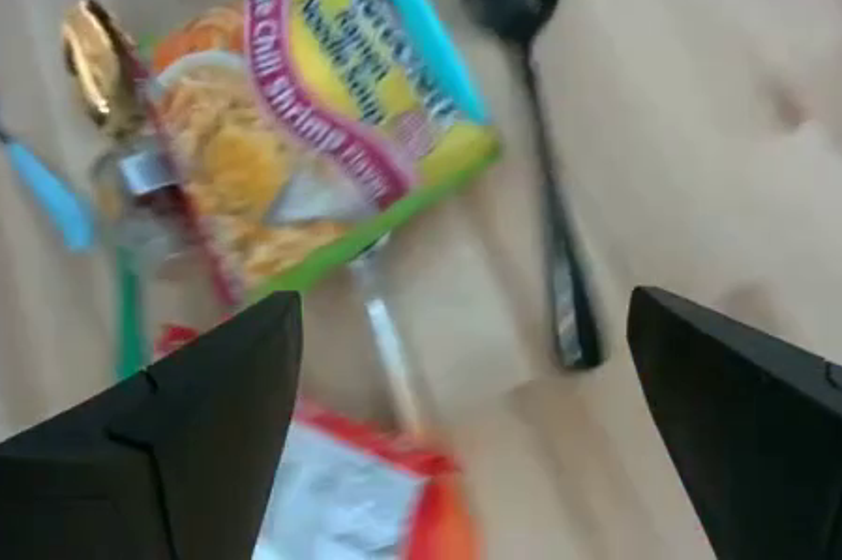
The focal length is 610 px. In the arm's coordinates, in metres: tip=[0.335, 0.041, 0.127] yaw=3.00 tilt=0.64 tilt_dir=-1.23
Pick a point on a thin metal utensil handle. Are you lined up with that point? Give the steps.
Thin metal utensil handle: pixel (571, 306)
Going straight down, the gripper lands at: (562, 332)
Offset right in the picture ≈ 0.004 m
Offset up in the picture ≈ 0.010 m
Picture right, in the arm's axes = (cos(yaw), sin(yaw)) = (cos(3.00), sin(3.00)) = (-0.990, 0.141)
Picture up, in the arm's axes = (-sin(yaw), cos(yaw)) = (-0.141, -0.990)
Move = offset right * picture right + offset up * picture up = 0.004 * (-0.990, 0.141) + 0.010 * (-0.141, -0.990) = (-0.005, -0.009) m
Goal = tip + move = (0.335, 0.041) + (-0.005, -0.009) = (0.330, 0.032) m
Distance to move = sqrt((-0.005)^2 + (-0.009)^2) = 0.010 m
Lined up (within 0.02 m)? 0.010 < 0.02, so yes
